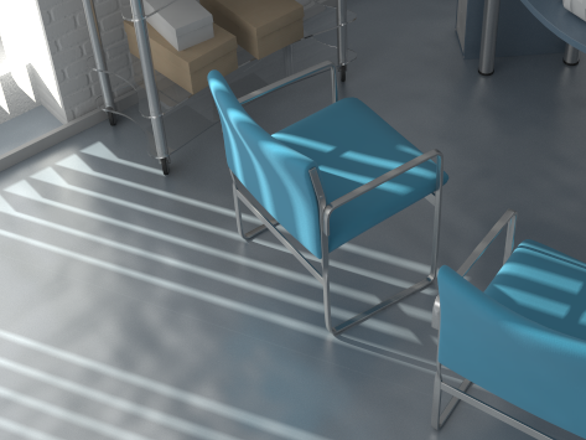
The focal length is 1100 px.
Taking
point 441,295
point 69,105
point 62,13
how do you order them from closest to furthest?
point 441,295 → point 62,13 → point 69,105

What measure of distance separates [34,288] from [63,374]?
0.37m

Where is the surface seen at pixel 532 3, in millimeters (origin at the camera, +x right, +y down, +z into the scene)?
(694, -630, 3146)

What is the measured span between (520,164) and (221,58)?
1091 mm

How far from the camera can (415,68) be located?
4188 mm

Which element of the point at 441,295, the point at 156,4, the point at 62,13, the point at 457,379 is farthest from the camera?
the point at 62,13

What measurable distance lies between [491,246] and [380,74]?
967mm

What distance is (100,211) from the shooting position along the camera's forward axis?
3713 mm

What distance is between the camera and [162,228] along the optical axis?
11.9ft

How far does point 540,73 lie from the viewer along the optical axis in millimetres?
4134

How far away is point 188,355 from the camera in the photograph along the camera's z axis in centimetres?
326

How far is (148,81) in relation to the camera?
3.52 metres

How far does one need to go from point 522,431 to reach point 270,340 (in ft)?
2.57

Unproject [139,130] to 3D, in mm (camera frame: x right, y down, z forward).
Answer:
(-551, -322, 4000)

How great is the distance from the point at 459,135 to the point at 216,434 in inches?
57.8

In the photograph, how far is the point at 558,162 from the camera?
377cm

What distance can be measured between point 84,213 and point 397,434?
1.34m

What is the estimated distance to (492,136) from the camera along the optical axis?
12.8 feet

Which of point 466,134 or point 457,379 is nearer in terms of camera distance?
point 457,379

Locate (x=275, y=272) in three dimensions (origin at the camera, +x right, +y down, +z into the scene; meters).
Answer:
(-0.05, 0.16, 3.48)

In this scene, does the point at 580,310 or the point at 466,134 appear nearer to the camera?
the point at 580,310

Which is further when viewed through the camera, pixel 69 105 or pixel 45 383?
pixel 69 105

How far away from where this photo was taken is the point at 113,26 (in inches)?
153
